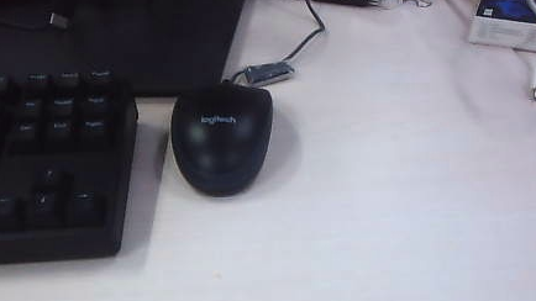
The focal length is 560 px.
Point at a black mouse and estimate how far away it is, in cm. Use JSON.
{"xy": [221, 122], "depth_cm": 32.2}
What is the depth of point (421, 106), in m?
0.388
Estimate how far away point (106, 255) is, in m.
0.288
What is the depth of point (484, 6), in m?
0.453
